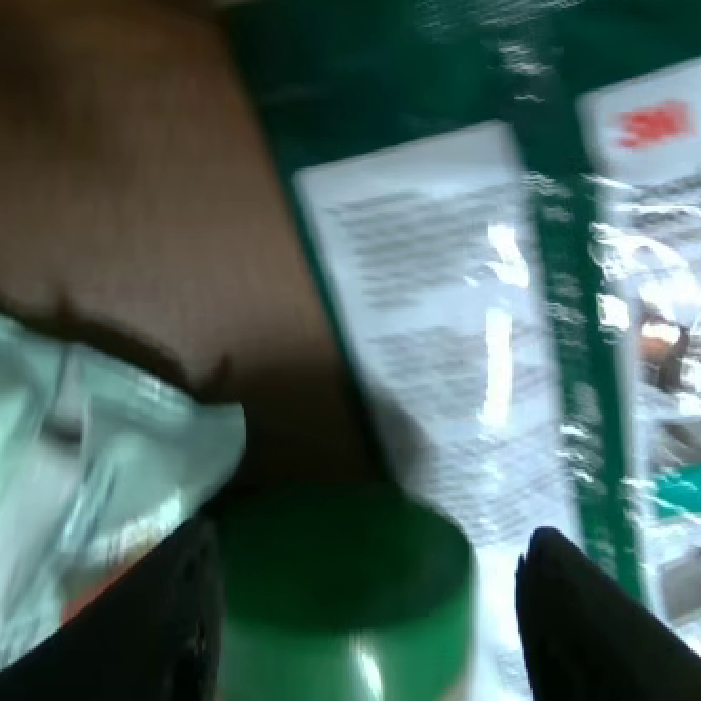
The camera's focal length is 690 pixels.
sideways offset the teal packet @ (22, 459) vs gripper
Measure in centimetres. Tell me briefly.
=> Looks like 7.0 centimetres left.
Tool tip moves 7 centimetres along its heading. Still short of the teal packet @ (22, 459) afterwards? Write 1 for yes and 0 for no.
=> 0
